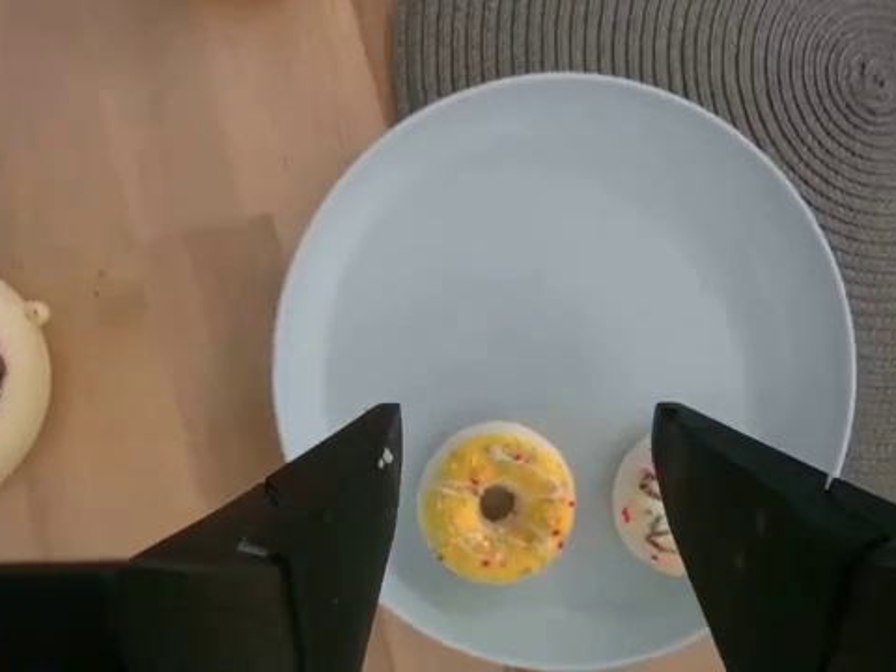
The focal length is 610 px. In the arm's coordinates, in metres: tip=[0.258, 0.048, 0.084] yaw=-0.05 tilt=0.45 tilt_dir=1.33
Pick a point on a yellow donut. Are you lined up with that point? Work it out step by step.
Yellow donut: at (497, 504)
Where the gripper would land: (490, 416)
Gap right in the image ≈ 0.002 m
Gap up in the image ≈ -0.029 m
Image right, in the arm's axes = (cos(yaw), sin(yaw)) = (cos(-0.05), sin(-0.05)) = (0.999, -0.050)
Image up, in the arm's axes = (-sin(yaw), cos(yaw)) = (0.050, 0.999)
Move = gap right × image right + gap up × image up = 0.002 × (0.999, -0.050) + (-0.029) × (0.050, 0.999) = (0.001, -0.029) m
New position = tip + move = (0.258, 0.048) + (0.001, -0.029) = (0.259, 0.019) m
Distance to move = √(0.001² + (-0.029)²) = 0.029 m
Lined up (within 0.02 m)? 0.029 ≥ 0.02, so no
